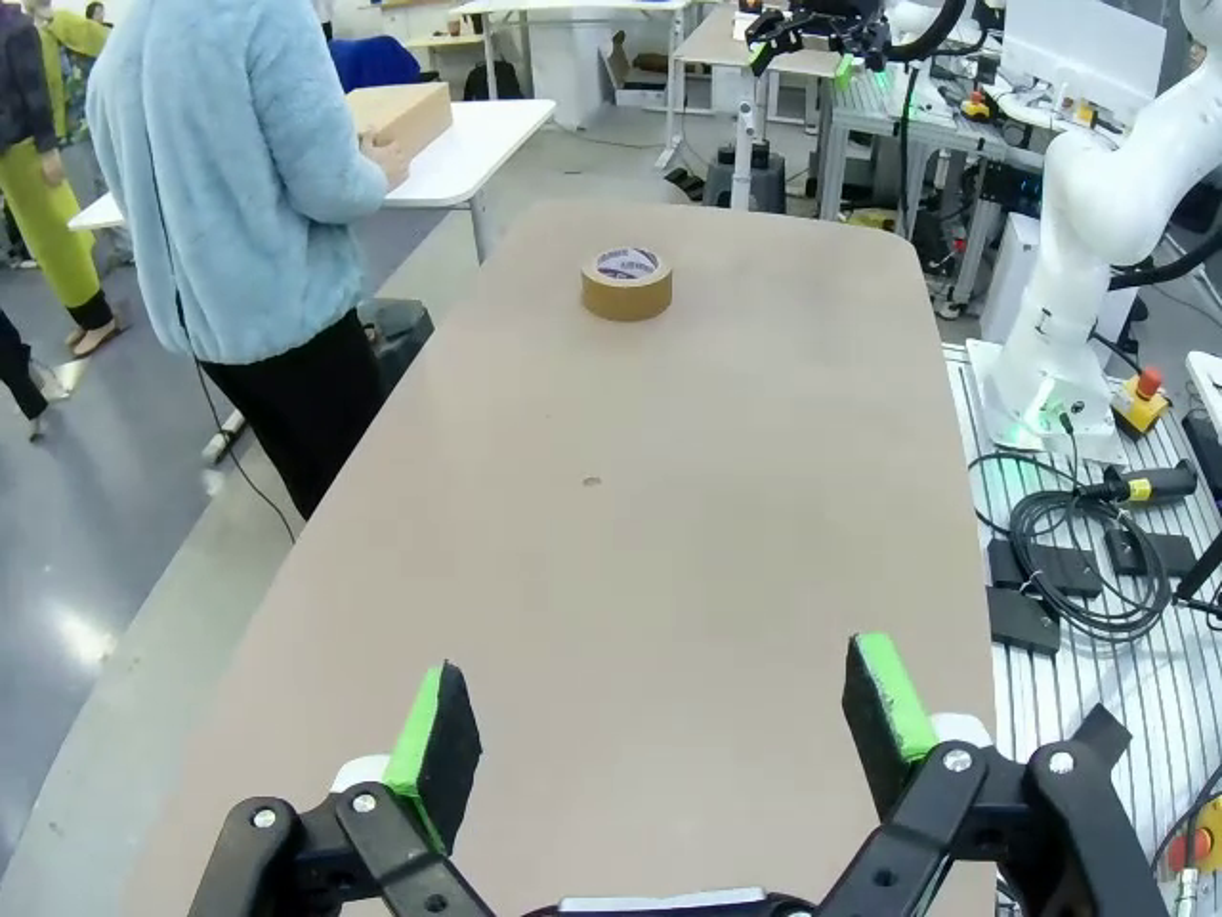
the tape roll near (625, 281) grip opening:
10.2 cm
